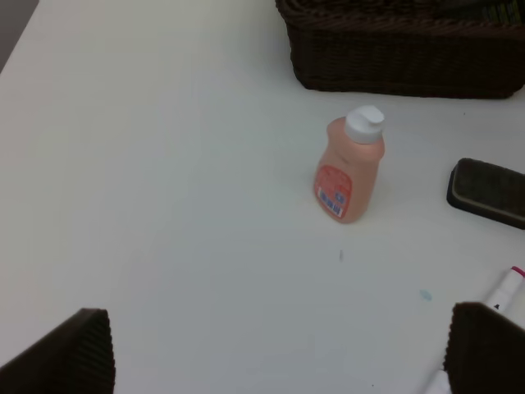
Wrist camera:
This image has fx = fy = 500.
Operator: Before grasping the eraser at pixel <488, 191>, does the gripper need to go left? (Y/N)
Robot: N.
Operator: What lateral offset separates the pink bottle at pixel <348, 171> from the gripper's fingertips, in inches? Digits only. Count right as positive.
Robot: +2.4
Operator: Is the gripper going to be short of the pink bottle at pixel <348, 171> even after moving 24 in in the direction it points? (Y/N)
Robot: N.
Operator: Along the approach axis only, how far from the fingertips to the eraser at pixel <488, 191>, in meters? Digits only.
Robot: 0.312
